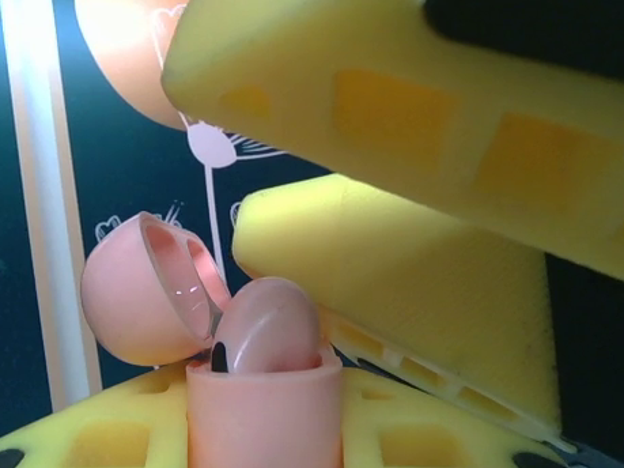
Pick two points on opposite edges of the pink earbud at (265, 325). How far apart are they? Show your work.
Physical size ≈ 1.4 cm
Opposite edges: (218, 325), (318, 325)
Size in pixels = 318 - 218 = 100 px
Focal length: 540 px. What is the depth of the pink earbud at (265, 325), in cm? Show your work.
Distance from the camera = focal length * physical size / size in pixels = 540 * 1.4 / 100 = 7.6 cm
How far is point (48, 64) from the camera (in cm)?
47.5
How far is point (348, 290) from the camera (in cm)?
8.7
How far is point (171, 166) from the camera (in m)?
0.525
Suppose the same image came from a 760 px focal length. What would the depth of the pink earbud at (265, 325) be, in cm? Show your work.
Distance from the camera = focal length * physical size / size in pixels = 760 * 1.4 / 100 = 10.6 cm
